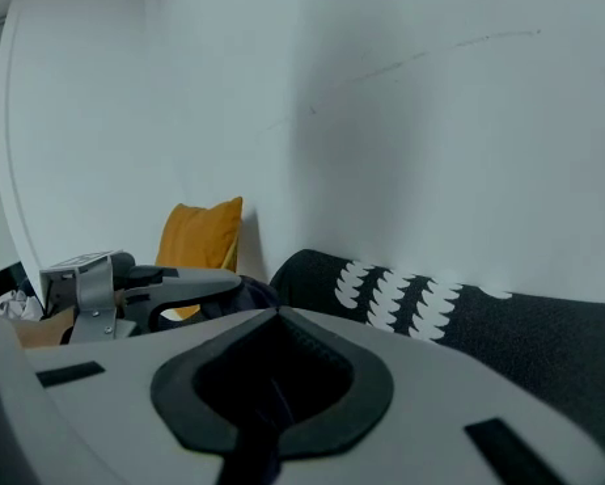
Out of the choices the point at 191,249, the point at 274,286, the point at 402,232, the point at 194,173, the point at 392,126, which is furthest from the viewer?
the point at 194,173

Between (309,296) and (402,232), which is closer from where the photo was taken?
(402,232)

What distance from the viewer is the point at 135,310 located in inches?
5.36

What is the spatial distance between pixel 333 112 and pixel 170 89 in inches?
36.08

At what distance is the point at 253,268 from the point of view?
2.341 feet

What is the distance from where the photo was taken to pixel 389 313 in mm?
283

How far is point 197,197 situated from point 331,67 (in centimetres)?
85.3

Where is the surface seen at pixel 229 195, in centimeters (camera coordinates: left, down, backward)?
(24.3, -15.3, -61.9)

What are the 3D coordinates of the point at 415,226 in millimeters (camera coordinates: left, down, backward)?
(-165, -20, -272)

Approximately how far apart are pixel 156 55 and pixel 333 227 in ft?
4.514

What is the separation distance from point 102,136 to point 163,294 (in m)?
1.209

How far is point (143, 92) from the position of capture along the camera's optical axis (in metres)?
0.719

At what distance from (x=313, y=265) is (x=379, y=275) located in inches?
5.45

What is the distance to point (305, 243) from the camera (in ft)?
1.497

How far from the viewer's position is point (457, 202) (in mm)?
220

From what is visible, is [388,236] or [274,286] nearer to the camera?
[388,236]

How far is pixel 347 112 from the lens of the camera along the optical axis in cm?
26.4

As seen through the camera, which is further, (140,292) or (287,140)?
(287,140)

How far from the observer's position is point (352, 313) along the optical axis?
0.321 meters

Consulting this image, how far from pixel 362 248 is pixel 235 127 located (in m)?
0.441

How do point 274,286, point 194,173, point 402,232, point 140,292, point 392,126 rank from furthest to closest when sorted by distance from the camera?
point 194,173 > point 274,286 > point 402,232 > point 392,126 > point 140,292

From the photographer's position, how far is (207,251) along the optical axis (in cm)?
47.7

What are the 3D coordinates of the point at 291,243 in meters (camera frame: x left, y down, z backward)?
(0.028, 0.002, -0.496)
